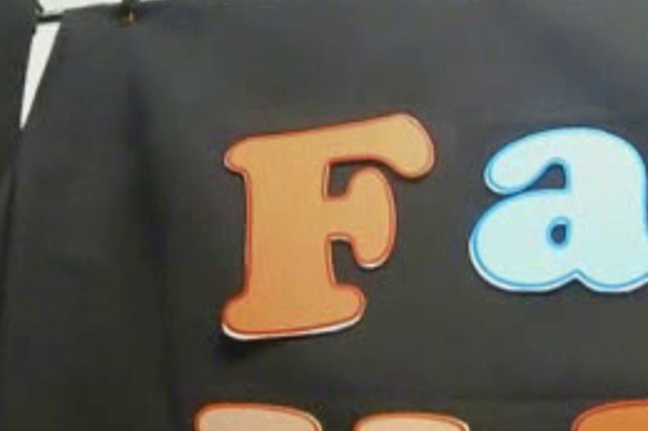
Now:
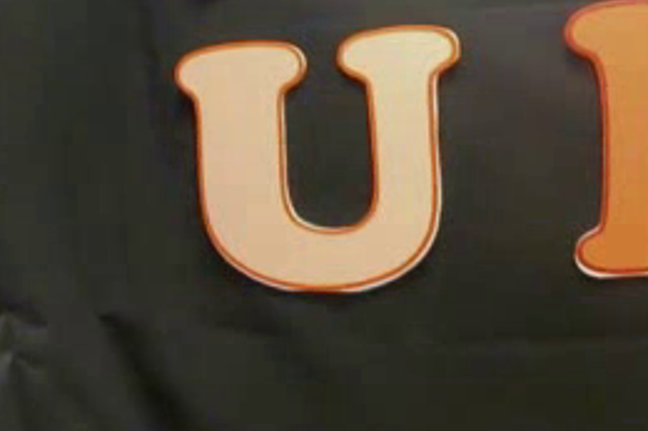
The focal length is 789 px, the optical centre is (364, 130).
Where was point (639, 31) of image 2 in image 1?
[642, 430]
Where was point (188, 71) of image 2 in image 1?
[207, 421]
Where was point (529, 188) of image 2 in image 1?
out of view
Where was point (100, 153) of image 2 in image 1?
out of view
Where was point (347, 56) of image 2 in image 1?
out of view
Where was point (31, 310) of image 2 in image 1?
out of view
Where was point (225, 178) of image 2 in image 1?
out of view
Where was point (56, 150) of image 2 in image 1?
out of view
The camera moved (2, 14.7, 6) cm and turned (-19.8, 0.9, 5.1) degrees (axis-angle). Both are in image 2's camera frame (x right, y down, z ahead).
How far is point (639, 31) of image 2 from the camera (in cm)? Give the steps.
Match in image 1: (642, 430)
Lens distortion: too large to triangulate
Depth ≈ 66.3 cm
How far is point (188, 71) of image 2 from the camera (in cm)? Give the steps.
Match in image 1: (207, 421)
Lens distortion: too large to triangulate
Depth ≈ 77.4 cm
